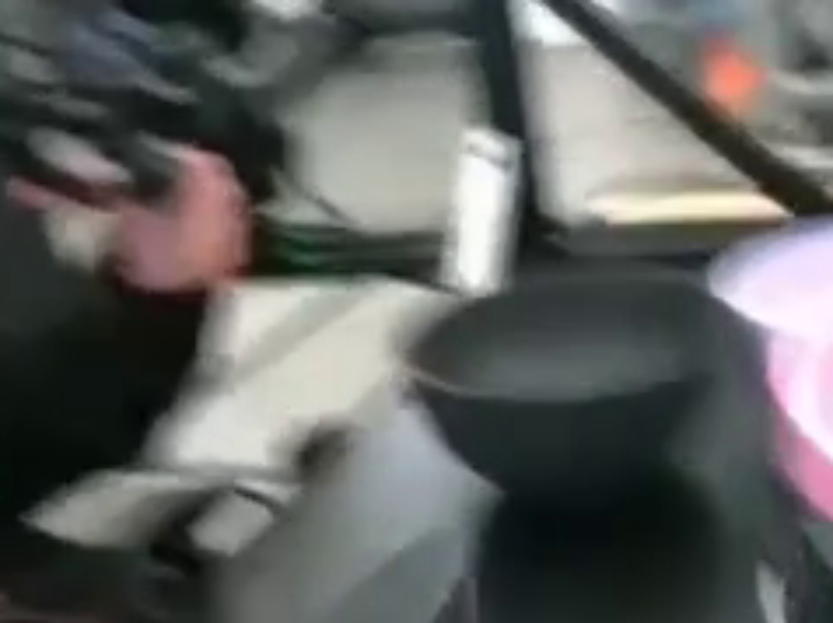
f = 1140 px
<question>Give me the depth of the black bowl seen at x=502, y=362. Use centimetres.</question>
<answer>55.2 cm</answer>
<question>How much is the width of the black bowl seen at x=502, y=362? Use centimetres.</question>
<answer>11.7 cm</answer>
